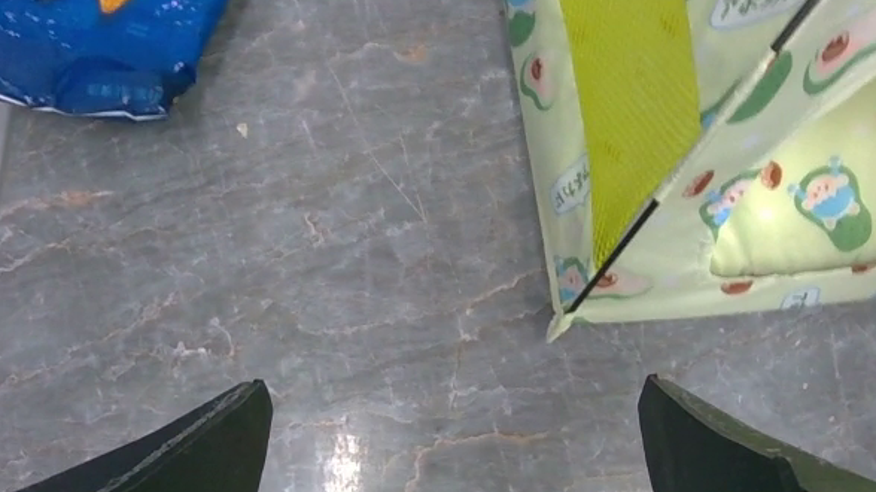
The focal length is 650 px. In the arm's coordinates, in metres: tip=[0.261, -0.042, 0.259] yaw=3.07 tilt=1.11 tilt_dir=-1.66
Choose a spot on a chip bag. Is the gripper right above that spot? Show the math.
Chip bag: pixel (69, 35)
Where the gripper would land: (443, 437)
Error right in the image ≈ -0.233 m
Error up in the image ≈ 0.242 m
Image right, in the arm's axes = (cos(yaw), sin(yaw)) = (cos(3.07), sin(3.07)) = (-0.997, 0.072)
Image up, in the arm's axes = (-sin(yaw), cos(yaw)) = (-0.072, -0.997)
Move = error right × image right + error up × image up = -0.233 × (-0.997, 0.072) + 0.242 × (-0.072, -0.997) = (0.215, -0.258) m
Target = tip + move = (0.261, -0.042) + (0.215, -0.258) = (0.476, -0.300) m
Length of the move = √(0.215² + (-0.258)²) = 0.336 m
Lined up (within 0.02 m)? 0.336 ≥ 0.02, so no
